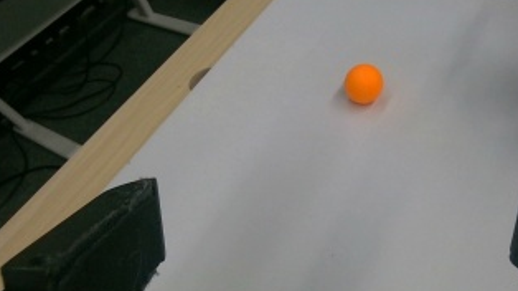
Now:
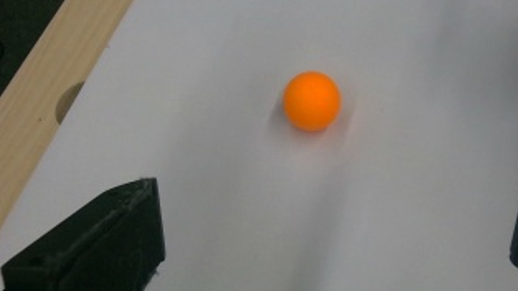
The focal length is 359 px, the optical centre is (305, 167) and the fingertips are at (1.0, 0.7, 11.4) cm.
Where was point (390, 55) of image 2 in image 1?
[422, 67]
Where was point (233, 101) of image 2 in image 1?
[311, 84]
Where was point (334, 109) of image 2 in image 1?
[378, 90]
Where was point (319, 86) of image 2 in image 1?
[370, 73]
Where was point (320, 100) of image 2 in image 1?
[369, 82]
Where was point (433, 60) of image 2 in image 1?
[452, 73]
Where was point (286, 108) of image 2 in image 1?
[346, 85]
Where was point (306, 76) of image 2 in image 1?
[363, 66]
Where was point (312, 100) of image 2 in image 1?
[364, 81]
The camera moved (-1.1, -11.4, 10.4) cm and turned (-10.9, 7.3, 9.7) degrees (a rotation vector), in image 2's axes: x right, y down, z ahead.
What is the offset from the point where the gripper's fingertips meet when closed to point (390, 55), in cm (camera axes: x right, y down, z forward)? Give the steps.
In image 1: (422, 67)
Lens distortion: small
With the camera's turn undone = (422, 67) rotated by (10.9, -7.3, -9.7) degrees = (355, -23)
Disparity in y = -23 - 55 = -78 px
Pixels from centre = -23 - 167 = -190 px
Depth = (focal length × move down - pixels from centre × move ahead) / disparity = (359 × (-11.4) - (-190) × 10.4) / (-78) = (-4092.6 - (-1976)) / (-78) = -2116.6 / (-78) = 27.1 cm
Right of the camera = (x - centre x) × depth / focal length = (390 - 305) × 27.1 / 359 = 6.4 cm
Down from the camera = (y - centre y) × depth / focal length = (55 - 167) × 27.1 / 359 = -8.5 cm
Offset = (right, down, depth) - fingertips = (6.4, -8.5, 27.1) - (1.0, 0.7, 11.4) = (5.4, -9.2, 15.7) cm
Is that point where the fingertips would close? no
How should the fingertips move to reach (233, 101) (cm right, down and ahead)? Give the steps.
In image 1: (311, 84)
Lens distortion: small
With the camera's turn undone = (311, 84) rotated by (10.9, -7.3, -9.7) degrees = (243, 11)
Disparity in y = 11 - 101 = -90 px
Pixels from centre = 11 - 167 = -156 px
Depth = (focal length × move down - pixels from centre × move ahead) / disparity = (359 × (-11.4) - (-156) × 10.4) / (-90) = (-4092.6 - (-1622.4)) / (-90) = -2470.2 / (-90) = 27.4 cm
Right of the camera = (x - centre x) × depth / focal length = (233 - 305) × 27.4 / 359 = -5.5 cm
Down from the camera = (y - centre y) × depth / focal length = (101 - 167) × 27.4 / 359 = -5.0 cm
Offset = (right, down, depth) - fingertips = (-5.5, -5.0, 27.4) - (1.0, 0.7, 11.4) = (-6.5, -5.7, 16.0) cm
Is that point where the fingertips would close? no
